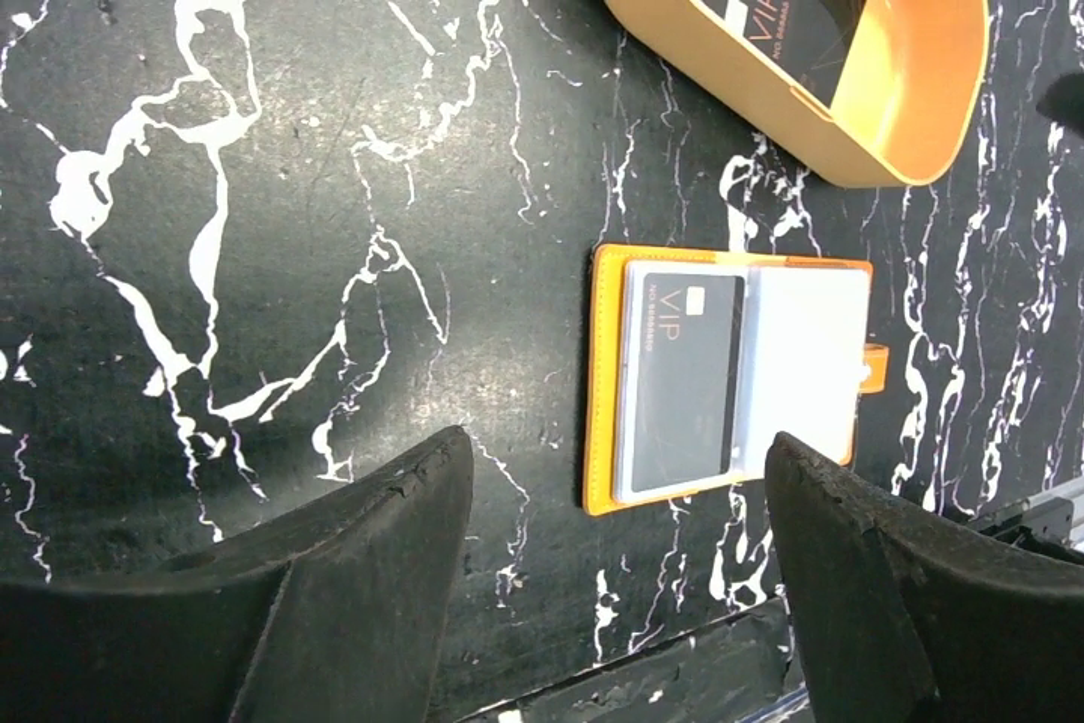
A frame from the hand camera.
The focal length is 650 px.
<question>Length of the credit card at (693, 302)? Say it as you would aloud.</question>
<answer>eight centimetres</answer>
